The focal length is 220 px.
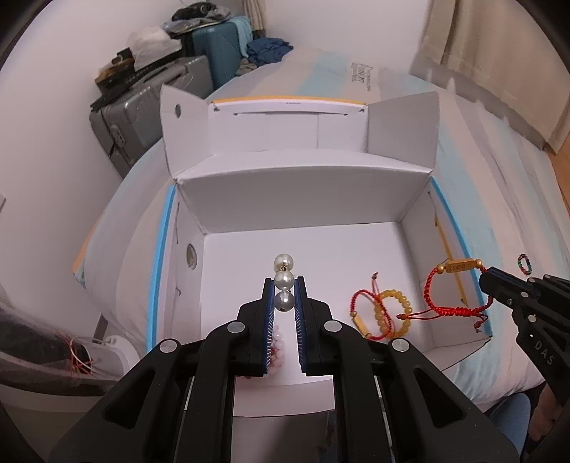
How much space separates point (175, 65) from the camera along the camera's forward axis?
0.530 metres

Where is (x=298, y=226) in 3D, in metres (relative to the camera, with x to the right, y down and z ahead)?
(0.022, -0.011, 0.329)

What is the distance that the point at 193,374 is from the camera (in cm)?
6.2

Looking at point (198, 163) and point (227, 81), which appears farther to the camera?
point (227, 81)

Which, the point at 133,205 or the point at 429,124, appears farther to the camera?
the point at 133,205

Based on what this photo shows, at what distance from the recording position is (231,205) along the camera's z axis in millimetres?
273

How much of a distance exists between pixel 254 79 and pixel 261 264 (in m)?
0.753

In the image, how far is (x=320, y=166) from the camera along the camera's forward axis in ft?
0.768

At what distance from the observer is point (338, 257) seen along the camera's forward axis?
0.309m

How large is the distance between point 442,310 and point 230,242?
11.00 inches

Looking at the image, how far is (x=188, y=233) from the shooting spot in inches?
10.31

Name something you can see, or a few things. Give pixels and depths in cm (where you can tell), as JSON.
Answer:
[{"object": "yellow bead bracelet", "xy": [393, 313]}, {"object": "open white box", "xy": [303, 199], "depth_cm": 27.8}, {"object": "pearl strand", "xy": [284, 281]}]

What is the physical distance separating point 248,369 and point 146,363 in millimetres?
35

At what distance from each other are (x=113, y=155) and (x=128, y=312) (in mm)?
575

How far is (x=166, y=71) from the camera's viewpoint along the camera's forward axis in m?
0.502

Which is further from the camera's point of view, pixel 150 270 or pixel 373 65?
pixel 373 65

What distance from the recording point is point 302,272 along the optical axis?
0.973 ft

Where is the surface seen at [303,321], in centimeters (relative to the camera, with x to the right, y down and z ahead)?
(0.8, 3.5, 8.2)
